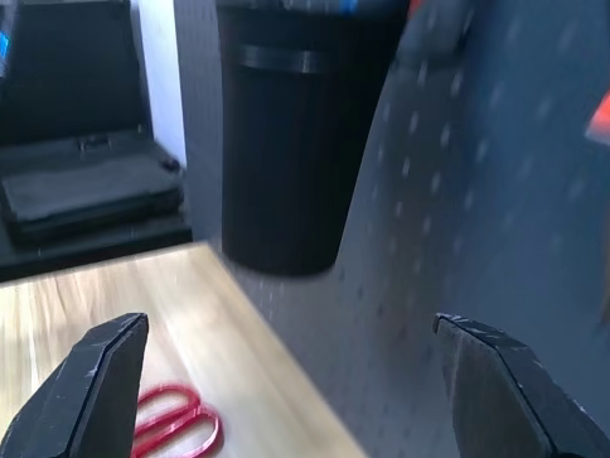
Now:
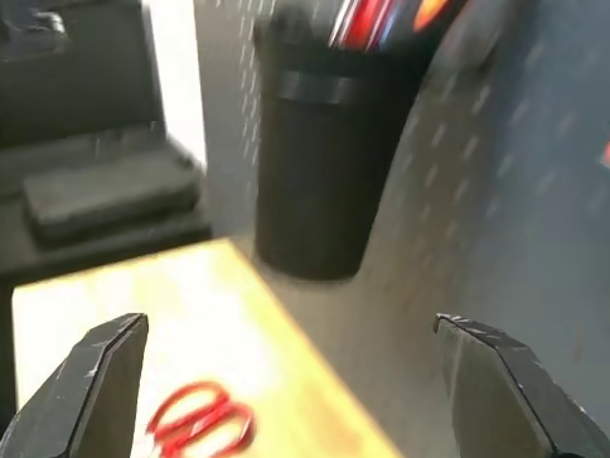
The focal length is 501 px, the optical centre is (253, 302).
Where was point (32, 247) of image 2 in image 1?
[9, 246]
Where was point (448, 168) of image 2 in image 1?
[422, 158]
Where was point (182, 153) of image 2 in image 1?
[167, 157]
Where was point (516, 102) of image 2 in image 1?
[491, 85]
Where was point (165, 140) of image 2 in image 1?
[152, 144]
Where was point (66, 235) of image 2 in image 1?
[43, 235]
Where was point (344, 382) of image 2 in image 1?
[319, 387]
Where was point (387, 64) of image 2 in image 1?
[354, 36]
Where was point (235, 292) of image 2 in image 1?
[211, 293]
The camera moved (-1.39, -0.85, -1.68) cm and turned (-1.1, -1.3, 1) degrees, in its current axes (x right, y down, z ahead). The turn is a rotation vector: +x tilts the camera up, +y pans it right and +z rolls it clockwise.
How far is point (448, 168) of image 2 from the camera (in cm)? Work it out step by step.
In image 1: (422, 158)
Lens distortion: small
Without the rotation = (422, 158) rotated by (1.1, 1.3, -1) degrees = (433, 143)
Parallax in y = 143 − 168 = -25 px
Pixels from centre = 143 − 302 = -159 px
Depth = (focal length × move down − pixels from centre × move ahead) ÷ parallax = (501 × (-0.85) − (-159) × (-1.68)) ÷ (-25) = (-425.85 − 267.12) ÷ (-25) = -692.97 ÷ (-25) = 27.7 cm
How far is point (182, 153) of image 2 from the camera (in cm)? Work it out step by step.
In image 1: (167, 157)
Lens distortion: small
Without the rotation = (167, 157) rotated by (1.1, 1.3, -1) degrees = (176, 149)
Parallax in x = 176 − 182 = -6 px, too small to triangulate
Estimated depth ≈ 125.9 cm
